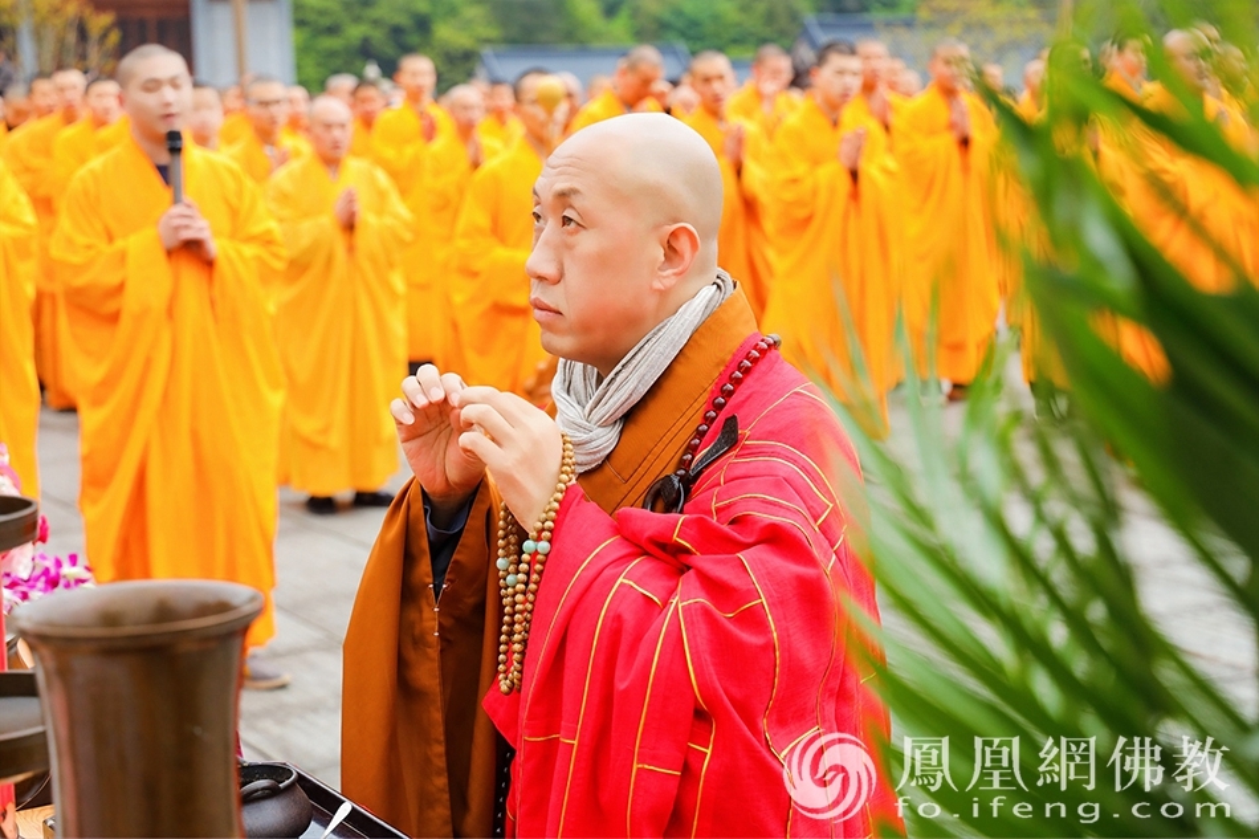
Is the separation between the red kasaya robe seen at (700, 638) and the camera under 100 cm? no
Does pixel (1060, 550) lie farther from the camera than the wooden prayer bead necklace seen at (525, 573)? no
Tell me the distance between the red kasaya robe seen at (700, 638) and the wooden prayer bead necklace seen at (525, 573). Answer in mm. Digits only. 206
